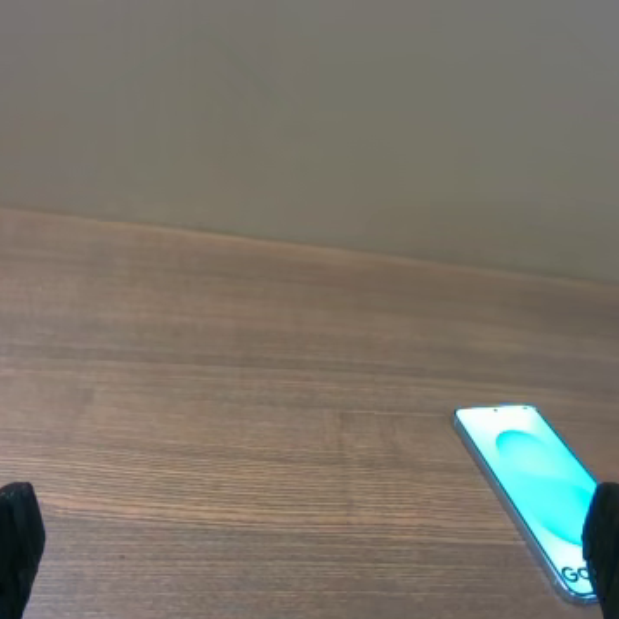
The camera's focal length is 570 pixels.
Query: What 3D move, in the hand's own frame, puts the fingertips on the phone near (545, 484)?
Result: Right by 14.1 cm, down by 17.7 cm and forward by 19.7 cm
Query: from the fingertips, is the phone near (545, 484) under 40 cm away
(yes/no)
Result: Yes
